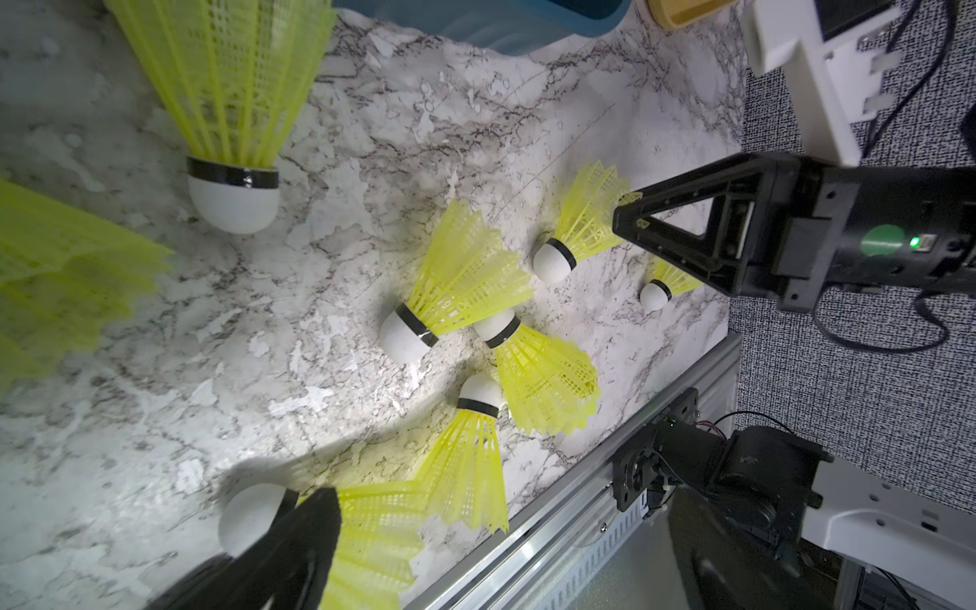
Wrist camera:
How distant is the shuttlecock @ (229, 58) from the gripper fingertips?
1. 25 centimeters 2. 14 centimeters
2. 14 centimeters
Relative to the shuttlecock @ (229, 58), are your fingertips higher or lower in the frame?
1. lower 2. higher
1. lower
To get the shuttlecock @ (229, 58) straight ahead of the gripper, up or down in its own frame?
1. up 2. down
1. up
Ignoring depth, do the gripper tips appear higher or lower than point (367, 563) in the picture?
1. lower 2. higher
2. higher
